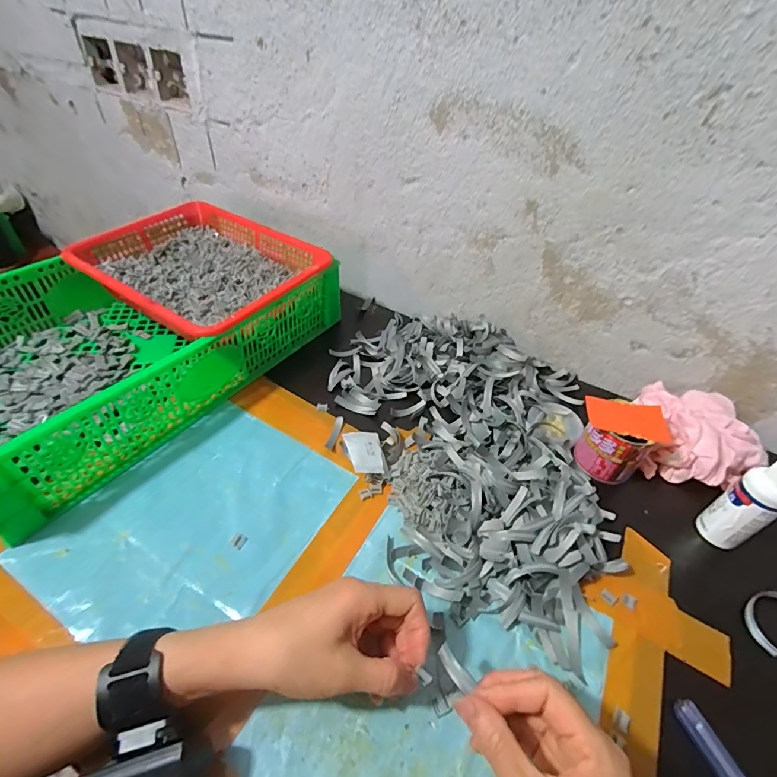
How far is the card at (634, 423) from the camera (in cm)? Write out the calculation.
Edge pixels: (587, 415), (668, 427)
Actual span ≈ 8.8 cm
Span in pixels = √((668 − 587)² + (427 − 415)²) = 82 px
Focal length ≈ 420 px
Distance from the camera = focal length × actual span / span in pixels = 420 × 8.8 / 82 = 45.1 cm
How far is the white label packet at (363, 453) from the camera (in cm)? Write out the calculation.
Edge pixels: (342, 434), (383, 474)
Actual span ≈ 6.2 cm
Span in pixels = √((383 − 342)² + (474 − 434)²) = 57 px
Distance from the camera = focal length × actual span / span in pixels = 420 × 6.2 / 57 = 45.7 cm
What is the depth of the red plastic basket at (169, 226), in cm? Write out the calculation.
Edge pixels: (61, 252), (331, 262)
Actual span ≈ 38.2 cm
Span in pixels = √((331 − 61)² + (262 − 252)²) = 270 px
Distance from the camera = focal length × actual span / span in pixels = 420 × 38.2 / 270 = 59.4 cm
